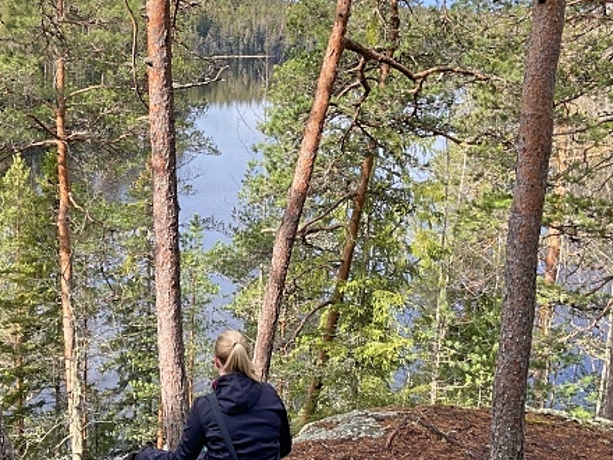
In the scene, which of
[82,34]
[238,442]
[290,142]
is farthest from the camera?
[82,34]

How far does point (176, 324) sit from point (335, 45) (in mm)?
3503

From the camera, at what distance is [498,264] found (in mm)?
17968

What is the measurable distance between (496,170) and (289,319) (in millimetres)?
4809

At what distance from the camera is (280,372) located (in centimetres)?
1177

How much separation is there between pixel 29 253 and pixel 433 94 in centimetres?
1023

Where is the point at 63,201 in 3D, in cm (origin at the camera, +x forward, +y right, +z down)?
(1221, -482, -57)

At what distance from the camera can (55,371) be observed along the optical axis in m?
16.0

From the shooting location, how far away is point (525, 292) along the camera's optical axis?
4.01m

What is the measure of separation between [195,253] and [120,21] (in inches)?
338

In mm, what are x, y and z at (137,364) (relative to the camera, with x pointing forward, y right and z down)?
(17188, -4668, 3712)

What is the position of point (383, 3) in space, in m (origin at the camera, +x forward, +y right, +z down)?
(8.41, 0.93, -2.84)

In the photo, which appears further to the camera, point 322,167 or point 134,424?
point 134,424

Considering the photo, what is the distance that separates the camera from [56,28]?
5657mm

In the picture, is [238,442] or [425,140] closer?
[238,442]

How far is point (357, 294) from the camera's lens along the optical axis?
11.6 metres

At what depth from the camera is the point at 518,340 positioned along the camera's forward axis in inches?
159

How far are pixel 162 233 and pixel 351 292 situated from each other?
20.8 ft

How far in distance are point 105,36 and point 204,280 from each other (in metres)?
9.10

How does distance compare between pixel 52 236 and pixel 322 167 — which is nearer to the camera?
pixel 322 167

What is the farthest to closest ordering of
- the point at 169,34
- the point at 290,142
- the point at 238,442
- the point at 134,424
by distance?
the point at 134,424
the point at 290,142
the point at 169,34
the point at 238,442

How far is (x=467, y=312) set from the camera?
16798mm

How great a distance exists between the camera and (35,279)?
14.5 m
